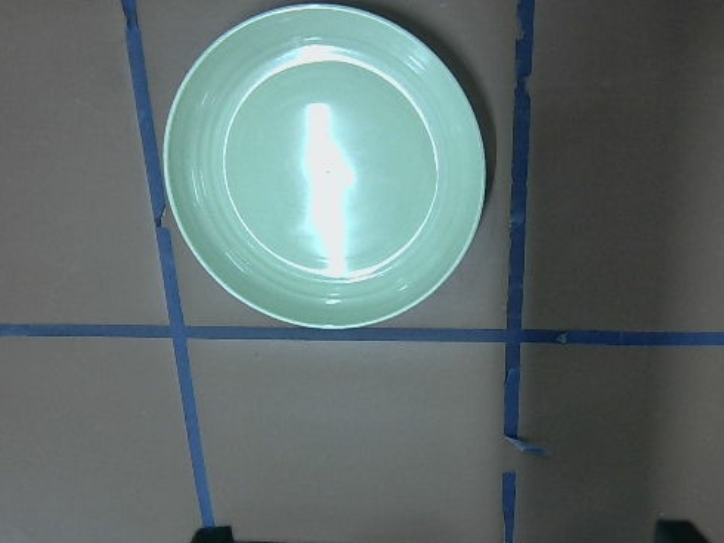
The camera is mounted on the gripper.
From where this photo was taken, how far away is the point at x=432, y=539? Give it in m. 0.53 metres or so.
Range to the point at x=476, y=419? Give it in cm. Maybe 49 centimetres.
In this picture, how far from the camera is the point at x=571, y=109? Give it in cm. Somewhere near 41 centimetres.
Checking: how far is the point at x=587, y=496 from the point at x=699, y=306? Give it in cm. About 17 centimetres apart.
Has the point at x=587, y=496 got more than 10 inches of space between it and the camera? Yes.
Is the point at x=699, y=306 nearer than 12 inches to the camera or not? No.
